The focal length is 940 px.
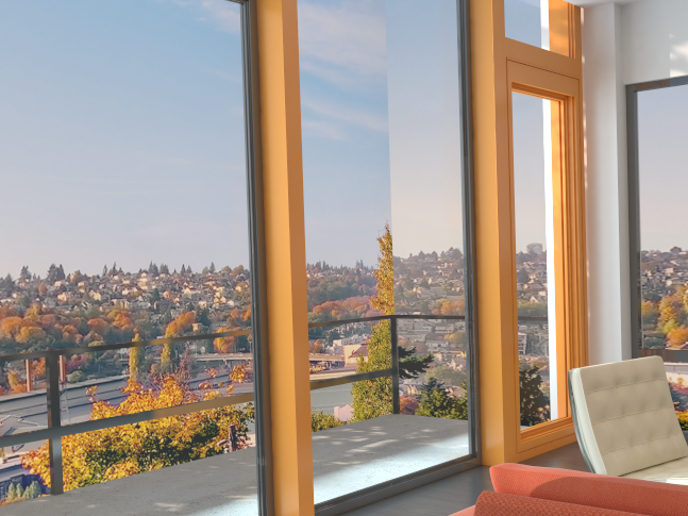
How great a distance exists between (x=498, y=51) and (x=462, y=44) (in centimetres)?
23

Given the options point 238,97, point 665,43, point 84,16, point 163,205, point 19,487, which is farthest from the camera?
point 665,43

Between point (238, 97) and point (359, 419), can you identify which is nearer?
point (238, 97)

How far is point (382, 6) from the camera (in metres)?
5.47

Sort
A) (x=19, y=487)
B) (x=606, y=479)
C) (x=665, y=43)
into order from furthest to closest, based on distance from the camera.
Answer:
(x=665, y=43)
(x=19, y=487)
(x=606, y=479)

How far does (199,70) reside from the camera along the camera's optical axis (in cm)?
437

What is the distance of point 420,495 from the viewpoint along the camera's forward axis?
537 cm

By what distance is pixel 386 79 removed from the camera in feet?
18.0

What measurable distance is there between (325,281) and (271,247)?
0.52 metres

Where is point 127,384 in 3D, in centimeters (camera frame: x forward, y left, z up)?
(399, 93, -54)

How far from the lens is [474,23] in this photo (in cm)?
612

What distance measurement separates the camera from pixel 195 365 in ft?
14.1

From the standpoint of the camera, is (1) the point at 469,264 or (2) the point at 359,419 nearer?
(2) the point at 359,419

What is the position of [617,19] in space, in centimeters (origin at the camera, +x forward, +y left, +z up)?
(695, -197, 172)

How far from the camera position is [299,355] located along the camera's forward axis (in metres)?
4.55

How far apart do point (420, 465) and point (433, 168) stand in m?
1.81

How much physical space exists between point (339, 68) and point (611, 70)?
8.70 ft

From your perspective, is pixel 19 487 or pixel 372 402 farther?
pixel 372 402

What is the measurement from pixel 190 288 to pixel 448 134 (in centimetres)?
234

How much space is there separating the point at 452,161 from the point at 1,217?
318cm

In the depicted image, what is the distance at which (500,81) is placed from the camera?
20.0ft

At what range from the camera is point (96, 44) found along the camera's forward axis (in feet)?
12.9

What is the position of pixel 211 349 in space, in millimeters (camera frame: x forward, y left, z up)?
(4370, 620, -427)
